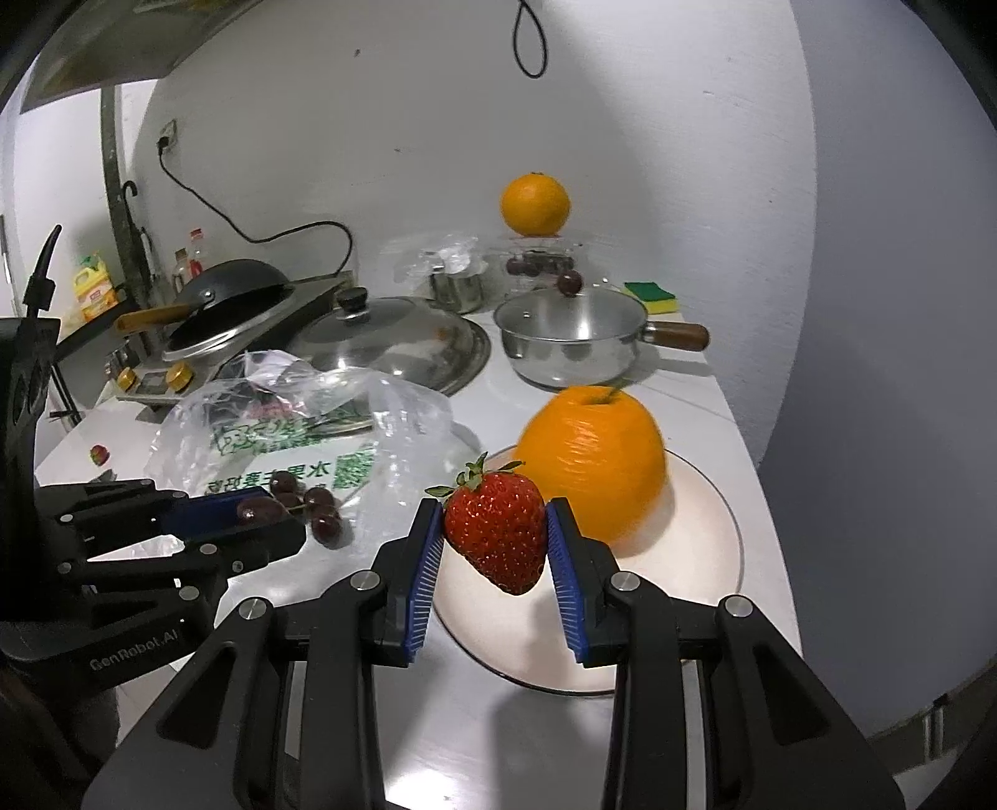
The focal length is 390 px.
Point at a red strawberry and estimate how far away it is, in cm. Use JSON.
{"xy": [497, 538], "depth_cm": 10.6}
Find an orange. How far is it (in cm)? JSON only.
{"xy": [592, 465], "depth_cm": 18.3}
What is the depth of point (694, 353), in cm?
43.5
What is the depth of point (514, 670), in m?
0.15
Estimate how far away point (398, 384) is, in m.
0.30
